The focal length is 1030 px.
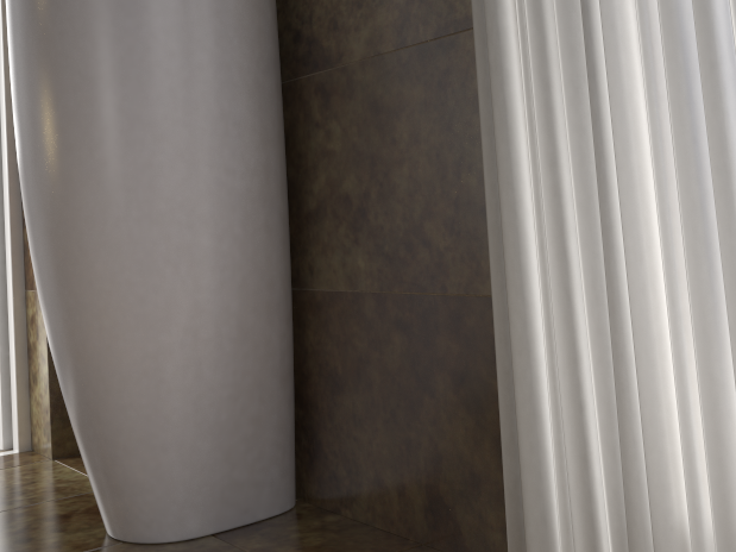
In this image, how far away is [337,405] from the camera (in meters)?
1.72

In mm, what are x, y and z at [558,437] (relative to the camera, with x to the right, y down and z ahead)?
(218, 181, 1261)

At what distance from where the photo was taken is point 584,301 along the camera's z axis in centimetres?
121

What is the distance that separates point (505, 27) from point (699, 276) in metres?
0.39

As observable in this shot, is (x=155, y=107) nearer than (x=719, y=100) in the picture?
No

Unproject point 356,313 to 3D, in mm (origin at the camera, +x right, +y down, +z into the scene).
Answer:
(-20, 56, 1650)

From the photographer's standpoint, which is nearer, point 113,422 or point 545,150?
point 545,150

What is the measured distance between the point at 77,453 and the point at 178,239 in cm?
96

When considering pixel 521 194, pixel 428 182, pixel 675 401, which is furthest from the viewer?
pixel 428 182

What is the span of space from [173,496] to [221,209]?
1.44 feet

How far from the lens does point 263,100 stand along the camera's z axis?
1605mm

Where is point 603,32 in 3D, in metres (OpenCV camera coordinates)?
(0.26, -0.27, 1.14)

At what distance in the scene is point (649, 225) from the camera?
1138mm

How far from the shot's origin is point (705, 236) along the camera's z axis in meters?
1.07

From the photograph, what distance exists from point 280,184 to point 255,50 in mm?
222

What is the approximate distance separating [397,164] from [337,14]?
281 mm

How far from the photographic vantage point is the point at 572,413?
4.02ft

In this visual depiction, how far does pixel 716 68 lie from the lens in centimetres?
104

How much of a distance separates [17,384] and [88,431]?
821 millimetres

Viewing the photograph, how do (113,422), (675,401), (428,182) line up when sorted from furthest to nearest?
(113,422) → (428,182) → (675,401)

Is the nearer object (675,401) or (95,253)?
(675,401)

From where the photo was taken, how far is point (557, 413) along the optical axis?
126 centimetres

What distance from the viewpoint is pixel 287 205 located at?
170 cm
